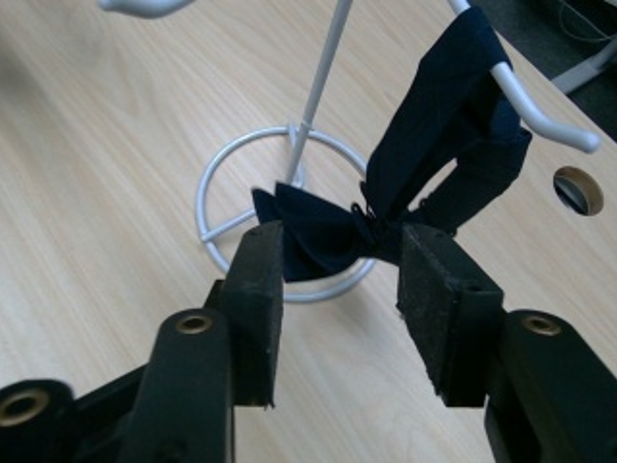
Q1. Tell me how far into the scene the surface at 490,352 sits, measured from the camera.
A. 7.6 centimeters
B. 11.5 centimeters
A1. A.

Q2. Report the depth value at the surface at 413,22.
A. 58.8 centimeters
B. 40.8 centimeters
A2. B.

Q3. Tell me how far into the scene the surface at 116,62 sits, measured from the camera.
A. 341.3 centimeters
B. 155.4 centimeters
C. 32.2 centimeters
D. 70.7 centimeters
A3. C.

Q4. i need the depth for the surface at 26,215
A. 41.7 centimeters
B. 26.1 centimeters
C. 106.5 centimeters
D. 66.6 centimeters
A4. B.

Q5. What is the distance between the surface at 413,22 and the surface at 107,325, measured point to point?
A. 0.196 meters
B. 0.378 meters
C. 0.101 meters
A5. B.

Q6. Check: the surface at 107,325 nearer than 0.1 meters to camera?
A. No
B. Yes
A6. A.

